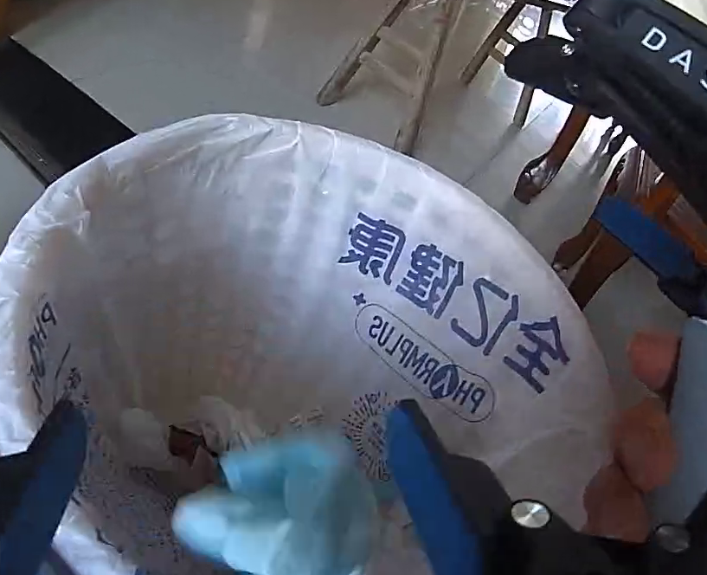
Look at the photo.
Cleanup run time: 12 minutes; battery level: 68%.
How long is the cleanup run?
The cleanup run is 12 minutes long.
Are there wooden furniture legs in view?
Yes, several wooden furniture legs stand on the floor in the background.
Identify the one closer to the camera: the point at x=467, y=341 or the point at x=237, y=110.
point at x=467, y=341
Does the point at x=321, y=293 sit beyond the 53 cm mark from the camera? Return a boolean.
false
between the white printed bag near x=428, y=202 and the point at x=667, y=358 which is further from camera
white printed bag near x=428, y=202
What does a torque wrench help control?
How tightly a bolt is fastened
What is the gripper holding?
The gripper doesn't seem to be holding anything firmly, but a blurry, crumpled light blue item is between its open fingers.
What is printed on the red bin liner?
The liner is white, not red, and it has Chinese characters and the word PHARMPLUS printed on it.
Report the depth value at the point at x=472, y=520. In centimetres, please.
8.1
